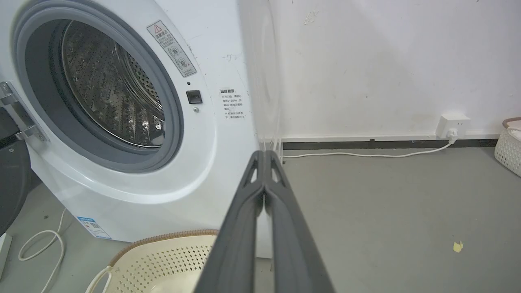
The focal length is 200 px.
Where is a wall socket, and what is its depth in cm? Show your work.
Pixel: (453, 121)
Edges: (437, 126), (468, 126)
Apparent size = 468 − 437 = 31 px
Real size ≈ 11.4 cm
Distance = focal length × real size / apparent size = 200 × 11.4 / 31 = 73.5 cm
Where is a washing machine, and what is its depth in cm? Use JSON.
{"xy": [109, 100], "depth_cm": 54.8}
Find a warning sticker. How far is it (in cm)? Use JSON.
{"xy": [158, 29], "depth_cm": 27.6}
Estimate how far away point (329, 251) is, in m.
0.558
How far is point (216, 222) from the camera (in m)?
0.471
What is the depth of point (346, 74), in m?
0.748
